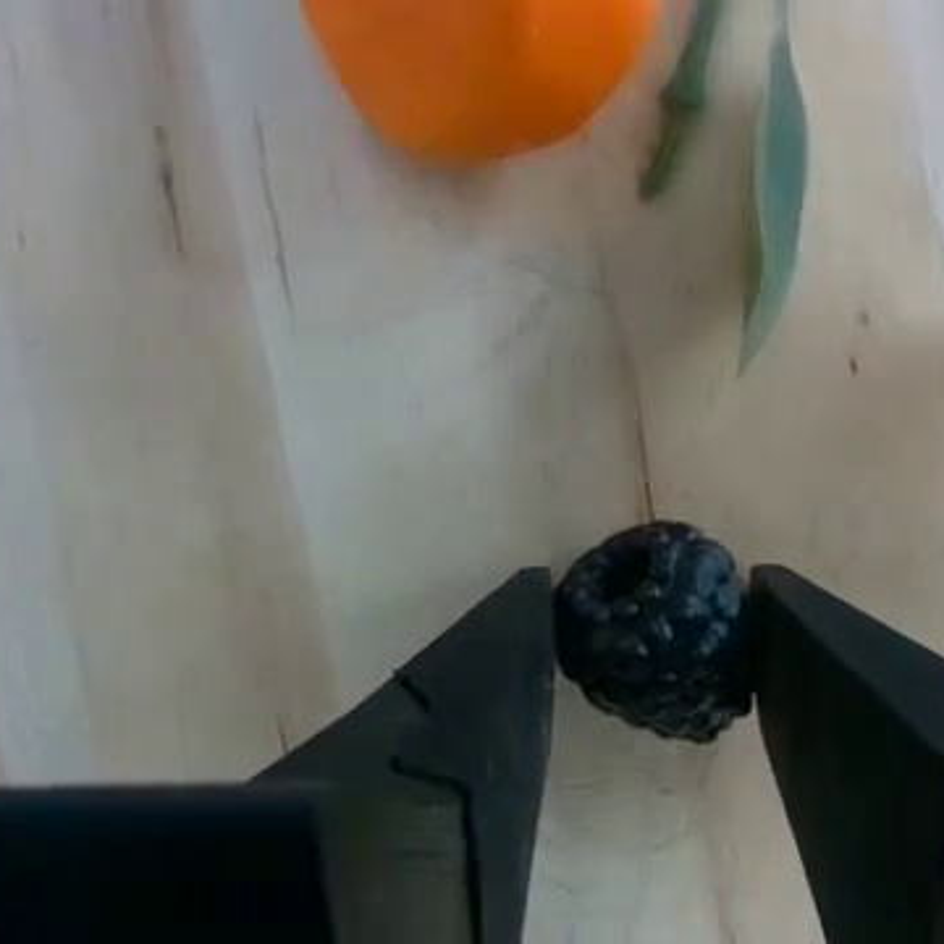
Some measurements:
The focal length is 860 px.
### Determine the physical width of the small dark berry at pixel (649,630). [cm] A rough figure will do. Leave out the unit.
2

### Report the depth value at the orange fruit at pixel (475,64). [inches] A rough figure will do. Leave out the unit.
3

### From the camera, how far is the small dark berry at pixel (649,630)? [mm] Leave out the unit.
90

